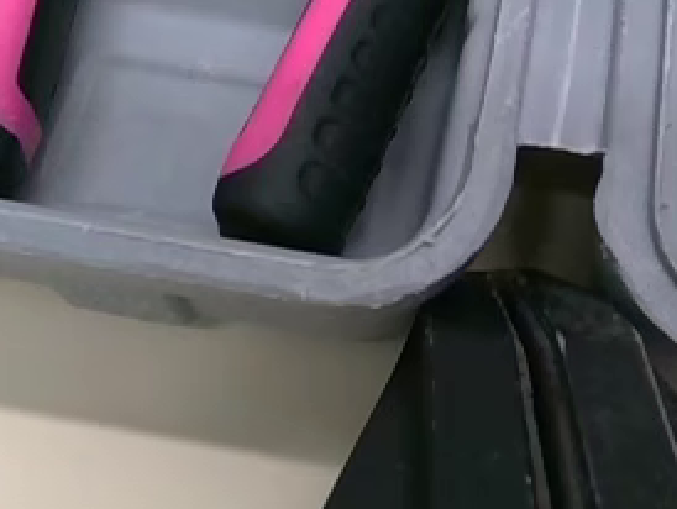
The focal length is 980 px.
Q1. Estimate the real-world distance between point 403,124 and point 483,90. (in millimetres) Answer in JSON.
A1. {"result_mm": 12}

Q2. Estimate the real-world distance between point 591,23 and point 105,357. (in millimetres) Answer in JSON.
A2. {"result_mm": 58}

Q3. Estimate the real-world distance between point 317,263 and point 450,384. (in millimetres) Answer in JSON.
A3. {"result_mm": 14}

Q4. Can you tell how far point 105,357 is from the camera? (in millimetres) Answer in JSON.
A4. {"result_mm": 101}

Q5. How far does point 483,90 lie from the point of view of this shot? (in millimetres) Answer in JSON.
A5. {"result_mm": 87}

